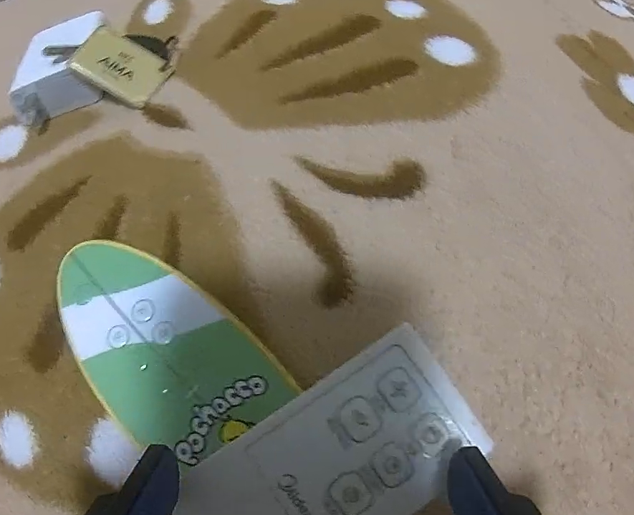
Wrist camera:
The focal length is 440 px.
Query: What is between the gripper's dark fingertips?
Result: A flat white item with button-like shapes
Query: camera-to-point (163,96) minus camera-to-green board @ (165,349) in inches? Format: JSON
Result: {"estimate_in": 2.3}
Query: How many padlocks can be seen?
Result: One
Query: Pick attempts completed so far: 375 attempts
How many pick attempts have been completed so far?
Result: 375 attempts
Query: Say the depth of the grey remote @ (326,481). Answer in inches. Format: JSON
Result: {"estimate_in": 4.7}
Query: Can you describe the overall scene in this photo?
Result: Several small items rest on a soft beige surface with a brown and white pattern. A green and white surfboard-shaped item and a flat white item with button-like shapes are near the gripper, while a gold padlock and a small white block sit at the upper left.
